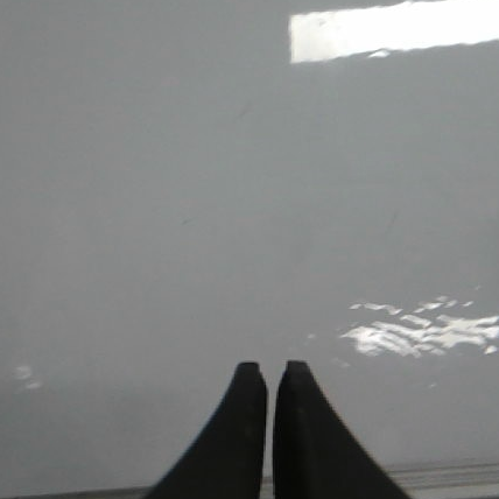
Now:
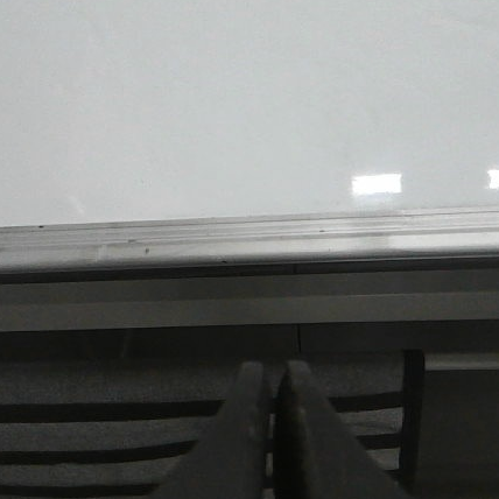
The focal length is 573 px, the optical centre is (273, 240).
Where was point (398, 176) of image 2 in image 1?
hidden
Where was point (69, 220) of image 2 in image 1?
[42, 491]
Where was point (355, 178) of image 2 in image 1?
hidden
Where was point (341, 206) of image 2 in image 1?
hidden
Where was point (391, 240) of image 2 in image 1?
out of view
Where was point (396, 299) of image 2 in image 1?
out of view
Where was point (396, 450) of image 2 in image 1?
out of view
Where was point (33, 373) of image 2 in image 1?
out of view
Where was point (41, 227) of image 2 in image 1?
out of view
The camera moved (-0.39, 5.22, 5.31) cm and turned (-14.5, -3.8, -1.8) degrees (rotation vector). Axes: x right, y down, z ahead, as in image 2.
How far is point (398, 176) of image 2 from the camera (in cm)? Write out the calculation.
Same point in image 1: hidden, so can't triangulate
Depth by eye ~ 24.7 cm
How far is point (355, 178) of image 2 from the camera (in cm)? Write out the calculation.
Same point in image 1: hidden, so can't triangulate
Depth by eye ~ 24.8 cm
